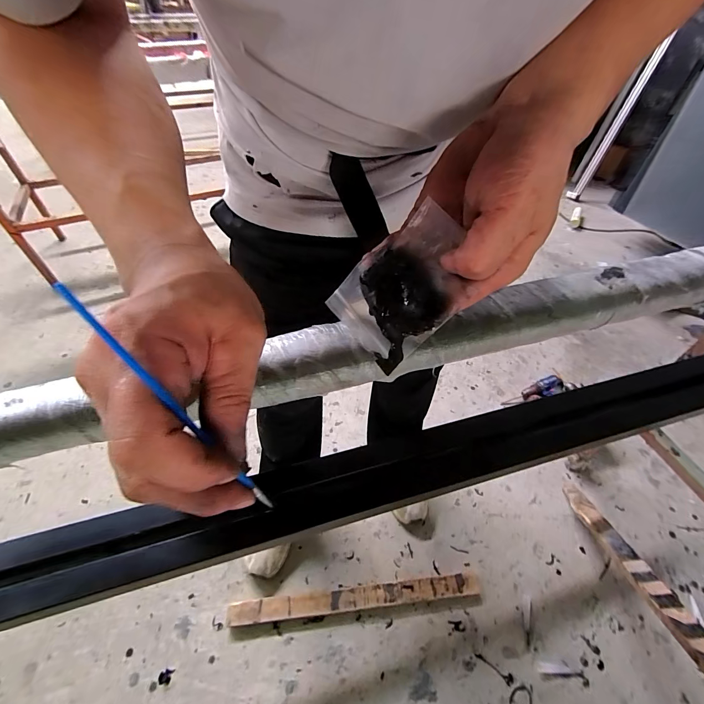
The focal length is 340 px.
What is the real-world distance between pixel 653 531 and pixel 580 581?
282 millimetres

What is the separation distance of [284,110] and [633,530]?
48.81 inches

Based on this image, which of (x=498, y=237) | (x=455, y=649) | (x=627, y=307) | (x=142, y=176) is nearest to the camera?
(x=498, y=237)

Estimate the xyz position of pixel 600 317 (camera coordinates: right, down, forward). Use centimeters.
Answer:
(27.7, -3.8, 37.8)

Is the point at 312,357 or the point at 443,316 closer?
the point at 443,316

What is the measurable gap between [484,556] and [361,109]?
0.998 m

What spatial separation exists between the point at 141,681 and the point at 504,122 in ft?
3.713

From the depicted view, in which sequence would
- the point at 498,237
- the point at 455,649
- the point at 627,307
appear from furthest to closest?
the point at 455,649 > the point at 627,307 > the point at 498,237

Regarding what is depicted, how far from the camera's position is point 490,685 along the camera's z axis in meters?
0.717

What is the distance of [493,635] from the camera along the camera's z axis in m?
0.769

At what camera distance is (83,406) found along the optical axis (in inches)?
10.52

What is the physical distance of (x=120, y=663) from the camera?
75.2 centimetres

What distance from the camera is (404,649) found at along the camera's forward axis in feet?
2.461

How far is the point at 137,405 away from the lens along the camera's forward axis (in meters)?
0.123

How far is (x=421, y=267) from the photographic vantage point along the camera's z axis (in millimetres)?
228

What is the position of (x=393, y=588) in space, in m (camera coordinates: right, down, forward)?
(0.100, 0.566, 0.809)

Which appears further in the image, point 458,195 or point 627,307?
point 627,307

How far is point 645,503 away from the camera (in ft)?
3.202

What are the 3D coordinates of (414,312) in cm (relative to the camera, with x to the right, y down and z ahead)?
(4.0, -2.5, 21.7)

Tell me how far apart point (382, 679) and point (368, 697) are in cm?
4.1

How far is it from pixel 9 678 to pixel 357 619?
0.776 m

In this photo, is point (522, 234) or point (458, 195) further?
point (458, 195)

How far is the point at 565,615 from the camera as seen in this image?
0.792 m
